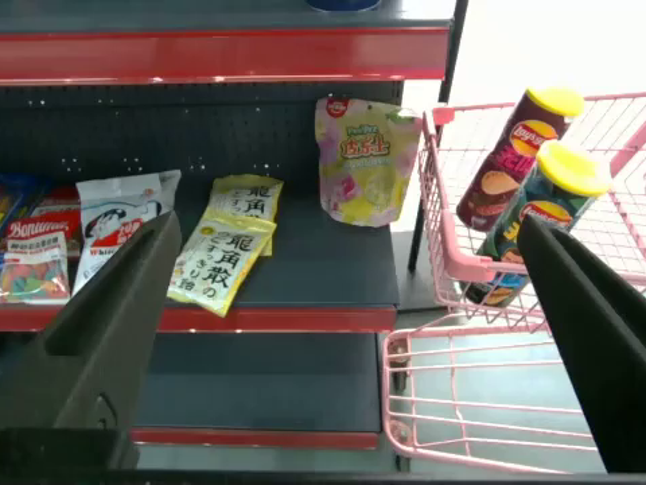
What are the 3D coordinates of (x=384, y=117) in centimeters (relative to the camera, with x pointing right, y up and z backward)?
(9.6, 19.5, -69.6)

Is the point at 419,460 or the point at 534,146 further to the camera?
the point at 419,460

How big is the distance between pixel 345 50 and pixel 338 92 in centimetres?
36.5

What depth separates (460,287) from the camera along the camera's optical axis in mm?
543

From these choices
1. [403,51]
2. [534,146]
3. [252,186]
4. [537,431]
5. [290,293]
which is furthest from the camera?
[537,431]

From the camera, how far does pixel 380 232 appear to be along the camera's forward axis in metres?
0.771

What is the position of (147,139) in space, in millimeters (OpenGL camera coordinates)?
(-320, 187, -795)

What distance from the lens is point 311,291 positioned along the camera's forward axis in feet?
2.264

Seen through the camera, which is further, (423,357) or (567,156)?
(423,357)

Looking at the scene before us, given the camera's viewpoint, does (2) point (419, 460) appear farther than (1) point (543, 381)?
No

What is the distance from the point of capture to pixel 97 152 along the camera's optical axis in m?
0.816

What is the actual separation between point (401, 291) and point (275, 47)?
100.4cm

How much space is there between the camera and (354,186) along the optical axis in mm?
739

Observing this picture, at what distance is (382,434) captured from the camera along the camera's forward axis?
3.358 feet

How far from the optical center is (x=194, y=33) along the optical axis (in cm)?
35.8

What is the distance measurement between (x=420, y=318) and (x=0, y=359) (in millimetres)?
1071

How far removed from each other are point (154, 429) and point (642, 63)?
106.72 inches

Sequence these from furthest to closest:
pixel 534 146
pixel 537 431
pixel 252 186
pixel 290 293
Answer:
1. pixel 537 431
2. pixel 252 186
3. pixel 290 293
4. pixel 534 146

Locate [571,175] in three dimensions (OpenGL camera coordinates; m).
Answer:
(0.226, 0.061, -0.407)

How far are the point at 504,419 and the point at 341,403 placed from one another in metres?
0.419

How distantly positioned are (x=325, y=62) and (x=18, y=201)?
0.707m

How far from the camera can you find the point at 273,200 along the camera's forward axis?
0.798 m

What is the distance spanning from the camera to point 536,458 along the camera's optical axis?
1010 millimetres
